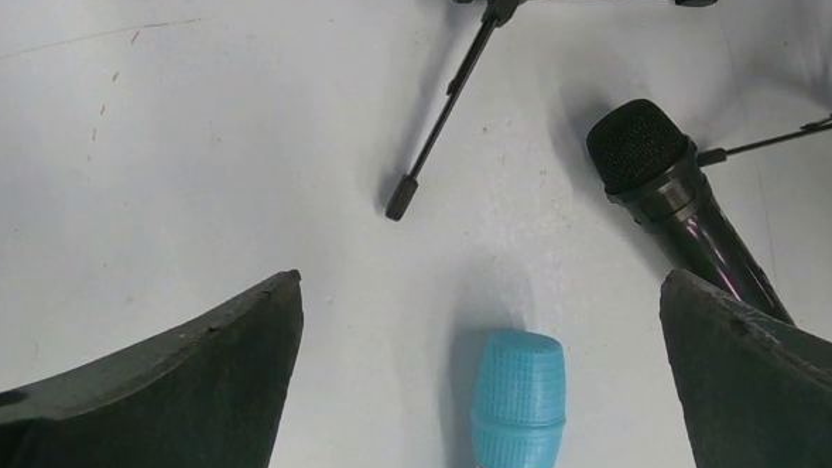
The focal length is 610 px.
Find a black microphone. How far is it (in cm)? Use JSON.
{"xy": [643, 153], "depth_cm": 28.7}
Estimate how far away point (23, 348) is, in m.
0.253
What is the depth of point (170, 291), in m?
0.268
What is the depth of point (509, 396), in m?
0.273
